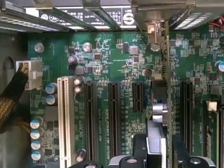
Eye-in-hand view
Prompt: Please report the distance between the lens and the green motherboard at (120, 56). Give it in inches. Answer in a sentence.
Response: Judging by eye, the green motherboard at (120, 56) is 8.5 inches from the camera.

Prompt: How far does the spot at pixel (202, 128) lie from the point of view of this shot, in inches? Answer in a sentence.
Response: Seen from the camera, the spot at pixel (202, 128) lies at a depth of 8.4 inches.

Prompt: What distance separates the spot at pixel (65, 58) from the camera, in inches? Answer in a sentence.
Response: The camera is separated from the spot at pixel (65, 58) by 8.7 inches.

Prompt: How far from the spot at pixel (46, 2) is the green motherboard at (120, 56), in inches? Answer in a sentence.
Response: The distance separating the green motherboard at (120, 56) and the spot at pixel (46, 2) is roughly 4.5 inches.

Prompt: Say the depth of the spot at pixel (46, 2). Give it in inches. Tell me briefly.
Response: The spot at pixel (46, 2) sits 4.2 inches from the camera.

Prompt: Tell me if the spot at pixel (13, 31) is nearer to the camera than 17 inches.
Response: yes

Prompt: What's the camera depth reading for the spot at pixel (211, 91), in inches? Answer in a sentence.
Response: From where the picture was taken, the spot at pixel (211, 91) is about 8.1 inches away.

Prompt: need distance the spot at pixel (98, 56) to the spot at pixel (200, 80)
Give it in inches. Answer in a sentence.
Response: The vector from the spot at pixel (98, 56) to the spot at pixel (200, 80) has a length of 3.5 inches.

